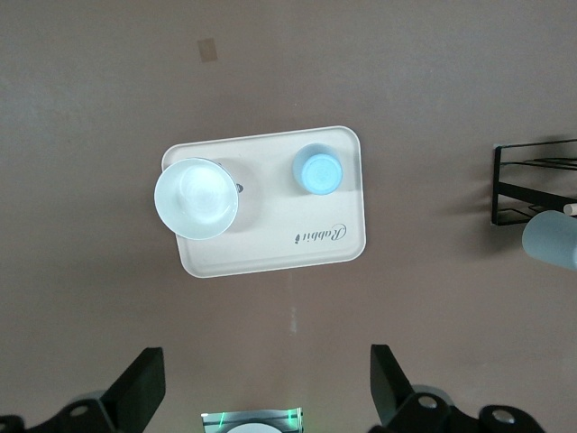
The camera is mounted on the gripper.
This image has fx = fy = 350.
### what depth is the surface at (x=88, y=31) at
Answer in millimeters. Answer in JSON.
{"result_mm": 491}

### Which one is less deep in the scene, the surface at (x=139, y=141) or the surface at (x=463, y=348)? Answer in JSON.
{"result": "surface at (x=139, y=141)"}

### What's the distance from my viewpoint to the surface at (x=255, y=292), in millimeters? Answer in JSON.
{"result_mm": 604}

